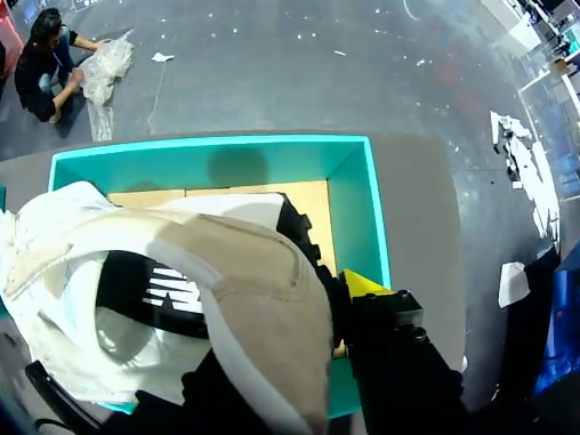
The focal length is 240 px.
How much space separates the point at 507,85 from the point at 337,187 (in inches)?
124.00

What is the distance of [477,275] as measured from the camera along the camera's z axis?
126.3 centimetres

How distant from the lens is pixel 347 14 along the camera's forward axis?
1.386 metres

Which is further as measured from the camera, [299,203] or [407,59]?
[407,59]

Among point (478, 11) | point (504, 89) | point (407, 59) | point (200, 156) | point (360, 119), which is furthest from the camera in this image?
point (478, 11)

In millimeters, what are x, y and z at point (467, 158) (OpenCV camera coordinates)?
(1265, -392, 1359)

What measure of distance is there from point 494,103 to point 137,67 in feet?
9.984

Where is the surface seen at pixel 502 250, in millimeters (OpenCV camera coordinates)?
(1603, 331, 1321)

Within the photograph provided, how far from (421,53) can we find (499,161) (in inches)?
45.24

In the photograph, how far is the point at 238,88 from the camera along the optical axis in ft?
3.911

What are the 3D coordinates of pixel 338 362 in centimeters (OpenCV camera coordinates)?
(6.5, 22.4, 31.8)

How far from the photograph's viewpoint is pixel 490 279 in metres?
1.276

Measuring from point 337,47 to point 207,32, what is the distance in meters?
0.910

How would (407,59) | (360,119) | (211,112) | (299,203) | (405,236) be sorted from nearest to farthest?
(299,203) → (405,236) → (211,112) → (360,119) → (407,59)

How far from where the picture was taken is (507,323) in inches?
49.65

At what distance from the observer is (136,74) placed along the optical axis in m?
1.114

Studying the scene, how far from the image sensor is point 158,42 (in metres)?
1.152

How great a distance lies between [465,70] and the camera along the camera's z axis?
1514 millimetres

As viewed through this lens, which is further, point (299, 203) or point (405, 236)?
point (405, 236)

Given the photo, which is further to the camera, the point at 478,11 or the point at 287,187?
the point at 478,11

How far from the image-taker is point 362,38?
4.474 ft

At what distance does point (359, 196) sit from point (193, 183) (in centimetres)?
21.4

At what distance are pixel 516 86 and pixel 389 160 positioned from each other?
3.338 m
